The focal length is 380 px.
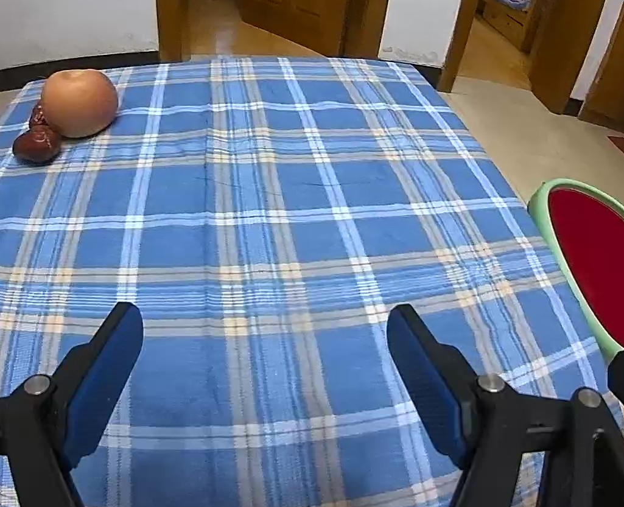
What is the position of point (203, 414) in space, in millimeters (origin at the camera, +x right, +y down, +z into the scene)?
(-53, 85, 176)

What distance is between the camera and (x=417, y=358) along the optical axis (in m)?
0.096

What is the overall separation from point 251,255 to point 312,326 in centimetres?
6.3

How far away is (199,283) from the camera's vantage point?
0.225 m

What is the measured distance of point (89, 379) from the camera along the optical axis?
0.238 feet

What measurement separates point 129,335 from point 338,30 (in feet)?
6.230

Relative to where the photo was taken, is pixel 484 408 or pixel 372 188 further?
pixel 372 188

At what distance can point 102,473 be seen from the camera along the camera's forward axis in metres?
0.144

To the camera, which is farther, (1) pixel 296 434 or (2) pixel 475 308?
(2) pixel 475 308

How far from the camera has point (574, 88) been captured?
1.748 metres

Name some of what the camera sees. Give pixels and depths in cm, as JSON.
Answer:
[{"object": "plaid tablecloth", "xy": [273, 195], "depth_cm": 28.1}]

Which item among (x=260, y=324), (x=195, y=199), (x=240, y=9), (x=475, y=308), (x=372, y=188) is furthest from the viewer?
(x=240, y=9)

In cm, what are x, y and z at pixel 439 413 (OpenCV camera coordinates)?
(3.1, 3.8, 8.0)

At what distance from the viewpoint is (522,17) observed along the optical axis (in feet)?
8.464

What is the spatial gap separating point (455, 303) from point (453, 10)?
1678mm

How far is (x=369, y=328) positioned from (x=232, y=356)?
0.082 meters

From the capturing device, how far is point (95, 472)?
143 mm

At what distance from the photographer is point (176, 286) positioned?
0.221 m
